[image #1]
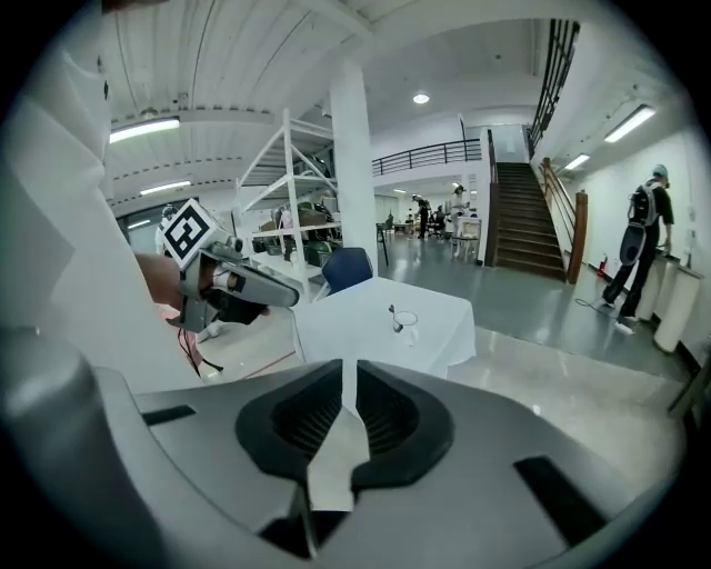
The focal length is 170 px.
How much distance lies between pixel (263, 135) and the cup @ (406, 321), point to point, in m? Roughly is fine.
4.0

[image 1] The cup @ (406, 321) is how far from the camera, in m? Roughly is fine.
0.5

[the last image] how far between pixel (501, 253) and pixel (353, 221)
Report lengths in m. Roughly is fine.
2.6

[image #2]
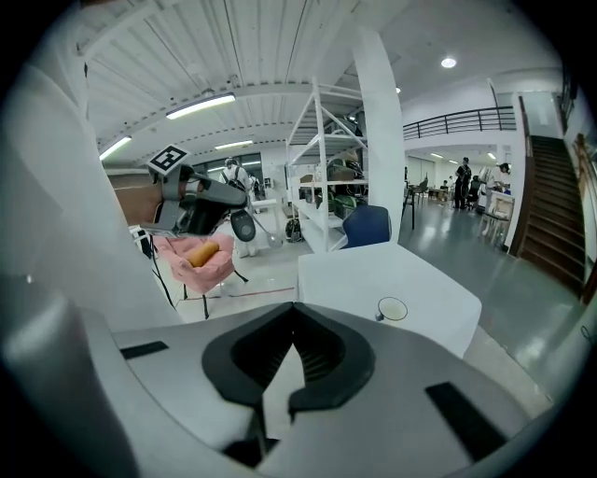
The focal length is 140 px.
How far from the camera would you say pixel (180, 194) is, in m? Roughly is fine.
0.2

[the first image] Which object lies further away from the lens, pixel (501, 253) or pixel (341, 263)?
pixel (501, 253)

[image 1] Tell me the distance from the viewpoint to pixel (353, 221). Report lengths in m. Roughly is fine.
1.4

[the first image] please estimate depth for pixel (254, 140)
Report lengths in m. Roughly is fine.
2.5

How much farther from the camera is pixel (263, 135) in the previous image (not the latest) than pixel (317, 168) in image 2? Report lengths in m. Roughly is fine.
1.0

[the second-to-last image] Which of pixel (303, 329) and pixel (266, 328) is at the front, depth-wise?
pixel (303, 329)

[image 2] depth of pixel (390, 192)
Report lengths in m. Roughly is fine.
1.1

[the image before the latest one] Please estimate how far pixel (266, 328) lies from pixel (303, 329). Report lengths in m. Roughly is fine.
1.4

